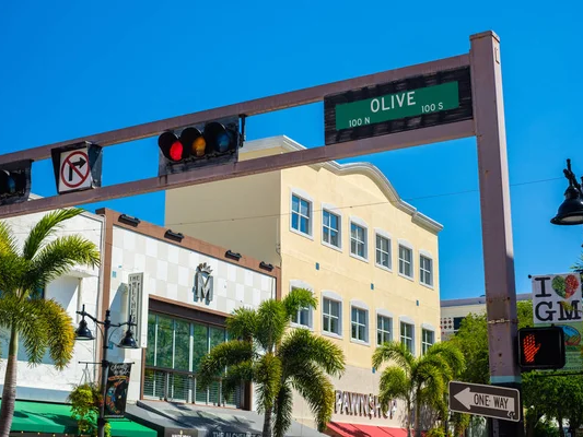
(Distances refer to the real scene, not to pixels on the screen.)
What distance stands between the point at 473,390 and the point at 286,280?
83.3 feet

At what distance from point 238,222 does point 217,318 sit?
520cm

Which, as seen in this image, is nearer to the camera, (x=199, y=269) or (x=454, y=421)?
(x=199, y=269)

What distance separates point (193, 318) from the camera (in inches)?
1179

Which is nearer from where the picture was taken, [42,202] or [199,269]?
[42,202]

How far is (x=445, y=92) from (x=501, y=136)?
3.15 ft

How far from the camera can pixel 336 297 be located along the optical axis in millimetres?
37164

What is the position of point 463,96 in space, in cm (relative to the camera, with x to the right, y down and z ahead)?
(203, -145, 1108)

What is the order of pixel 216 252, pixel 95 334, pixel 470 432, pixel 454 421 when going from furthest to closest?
pixel 470 432 > pixel 454 421 > pixel 216 252 > pixel 95 334

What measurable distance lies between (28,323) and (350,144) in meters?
11.1

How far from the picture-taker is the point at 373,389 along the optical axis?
39.3m

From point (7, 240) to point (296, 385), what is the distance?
388 inches

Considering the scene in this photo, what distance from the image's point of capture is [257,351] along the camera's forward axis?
29340 mm

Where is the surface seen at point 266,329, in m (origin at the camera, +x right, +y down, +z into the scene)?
(-0.75, 3.29, 27.67)

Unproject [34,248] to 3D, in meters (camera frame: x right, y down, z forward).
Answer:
(-5.95, 0.70, 21.60)

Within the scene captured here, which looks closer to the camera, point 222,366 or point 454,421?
point 222,366

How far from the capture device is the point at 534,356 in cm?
942

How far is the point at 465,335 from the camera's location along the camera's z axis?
150 feet

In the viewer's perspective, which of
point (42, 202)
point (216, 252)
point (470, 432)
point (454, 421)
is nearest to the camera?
point (42, 202)

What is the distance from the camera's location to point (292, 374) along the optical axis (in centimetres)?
2742

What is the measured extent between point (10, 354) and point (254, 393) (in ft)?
43.2

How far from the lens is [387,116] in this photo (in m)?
11.5

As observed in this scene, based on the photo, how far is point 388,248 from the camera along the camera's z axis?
42.3 meters
